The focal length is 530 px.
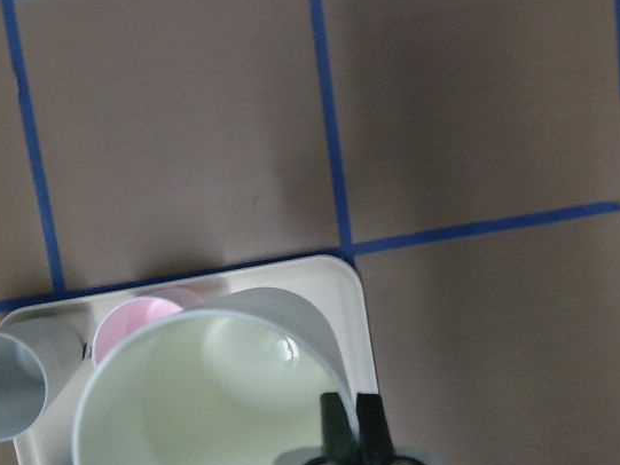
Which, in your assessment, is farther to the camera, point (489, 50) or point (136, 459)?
point (489, 50)

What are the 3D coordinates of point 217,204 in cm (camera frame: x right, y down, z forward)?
(-7.8, -2.4, 44.7)

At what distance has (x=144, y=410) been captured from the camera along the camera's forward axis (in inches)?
7.26

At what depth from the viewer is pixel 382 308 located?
46.0cm

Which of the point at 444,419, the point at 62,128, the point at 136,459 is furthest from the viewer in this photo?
the point at 444,419

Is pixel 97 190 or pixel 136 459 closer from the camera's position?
pixel 136 459

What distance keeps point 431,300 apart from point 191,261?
0.209m

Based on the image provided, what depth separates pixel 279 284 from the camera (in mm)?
449

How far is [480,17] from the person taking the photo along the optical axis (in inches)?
17.94

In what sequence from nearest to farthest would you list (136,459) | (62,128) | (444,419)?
(136,459)
(62,128)
(444,419)

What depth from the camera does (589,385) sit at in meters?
0.476

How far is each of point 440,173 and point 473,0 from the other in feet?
0.495

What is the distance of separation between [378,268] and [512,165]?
0.486ft

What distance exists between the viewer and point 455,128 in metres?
0.458

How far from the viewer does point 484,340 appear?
0.468 metres

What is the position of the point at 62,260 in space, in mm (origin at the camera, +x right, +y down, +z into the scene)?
(-203, 23, 440)

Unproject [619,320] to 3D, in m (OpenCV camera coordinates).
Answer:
(0.279, 0.079, 0.475)

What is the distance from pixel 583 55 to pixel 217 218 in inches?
13.76

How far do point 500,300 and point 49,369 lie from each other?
368 mm

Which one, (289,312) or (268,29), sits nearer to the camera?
(289,312)

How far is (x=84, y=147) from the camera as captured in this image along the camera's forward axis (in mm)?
438

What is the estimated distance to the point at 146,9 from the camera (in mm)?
437

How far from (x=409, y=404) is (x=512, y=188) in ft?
0.690
